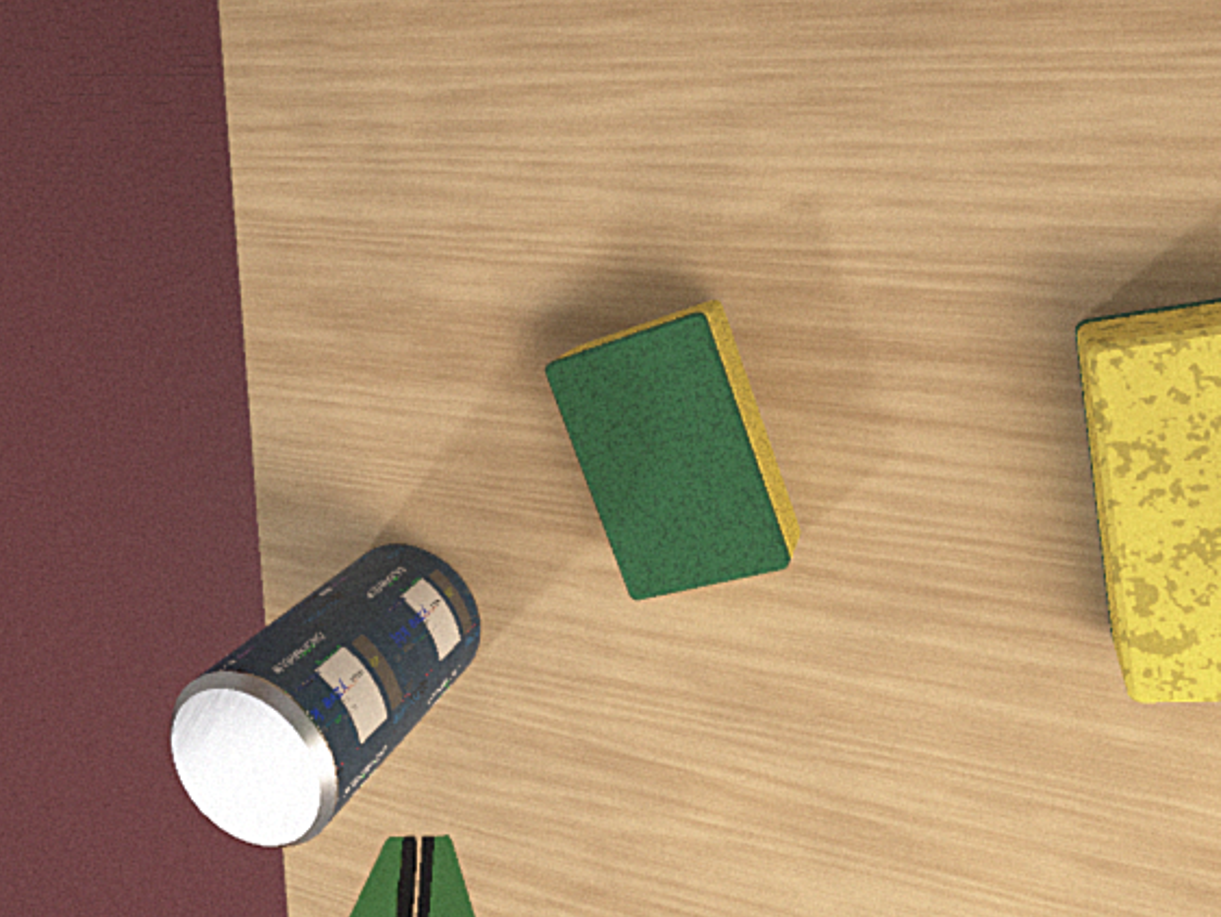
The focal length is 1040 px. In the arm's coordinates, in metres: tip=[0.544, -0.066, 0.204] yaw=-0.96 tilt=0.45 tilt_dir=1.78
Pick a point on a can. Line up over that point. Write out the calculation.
Can: pixel (324, 694)
Where the gripper would land: (760, 385)
Offset right in the image ≈ -0.117 m
Offset up in the image ≈ -0.091 m
Image right, in the arm's axes = (cos(yaw), sin(yaw)) = (cos(-0.96), sin(-0.96)) = (0.574, -0.819)
Image up, in the arm's axes = (-sin(yaw), cos(yaw)) = (0.819, 0.574)
Move = offset right × image right + offset up × image up = -0.117 × (0.574, -0.819) + (-0.091) × (0.819, 0.574) = (-0.142, 0.044) m
Goal = tip + move = (0.544, -0.066) + (-0.142, 0.044) = (0.402, -0.022) m
Distance to move = √((-0.142)² + 0.044²) = 0.149 m
Lined up before moving (within 0.02 m)? 0.149 ≥ 0.02, so no
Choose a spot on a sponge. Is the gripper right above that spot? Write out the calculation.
Sponge: pixel (676, 453)
Where the gripper would land: (760, 385)
Offset right in the image ≈ -0.021 m
Offset up in the image ≈ -0.018 m
Image right, in the arm's axes = (cos(yaw), sin(yaw)) = (cos(-0.96), sin(-0.96)) = (0.574, -0.819)
Image up, in the arm's axes = (-sin(yaw), cos(yaw)) = (0.819, 0.574)
Move = offset right × image right + offset up × image up = -0.021 × (0.574, -0.819) + (-0.018) × (0.819, 0.574) = (-0.027, 0.007) m
Goal = tip + move = (0.544, -0.066) + (-0.027, 0.007) = (0.517, -0.059) m
Distance to move = √((-0.027)² + 0.007²) = 0.028 m
Lined up (within 0.02 m)? 0.028 ≥ 0.02, so no
